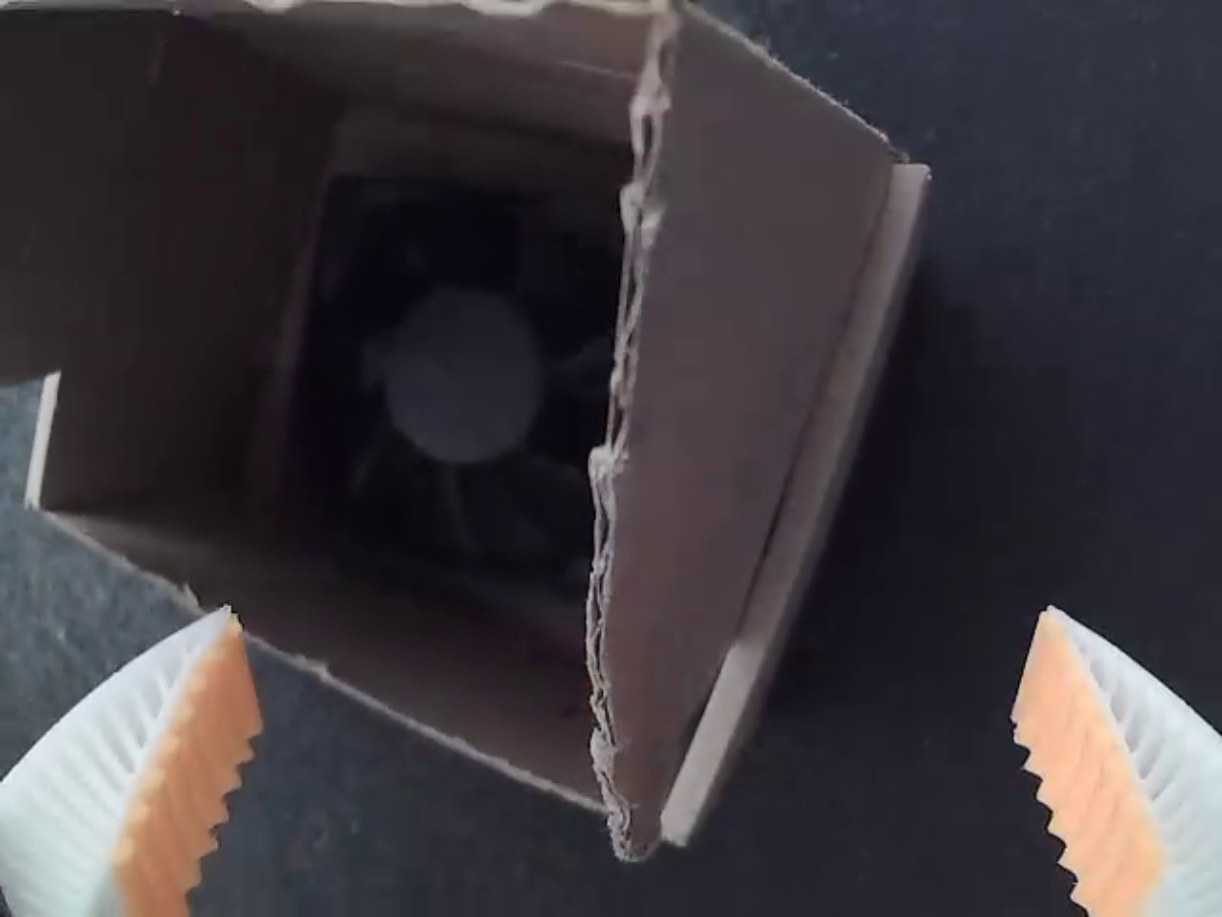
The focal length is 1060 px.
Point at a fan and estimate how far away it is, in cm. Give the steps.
Location: (478, 295)
Endpoints: (437, 561), (480, 189)
Size in pixels = sqrt((480 - 437)**2 + (561 - 189)**2) = 374 px
Physical size ~ 9.3 cm
Distance = focal length * physical size / size in pixels = 1060 * 9.3 / 374 = 26.4 cm
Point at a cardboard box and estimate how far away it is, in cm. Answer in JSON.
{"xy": [172, 144], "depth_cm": 21.9}
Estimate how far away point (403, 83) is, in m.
0.23
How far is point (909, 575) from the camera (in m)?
0.25
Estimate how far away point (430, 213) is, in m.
0.25
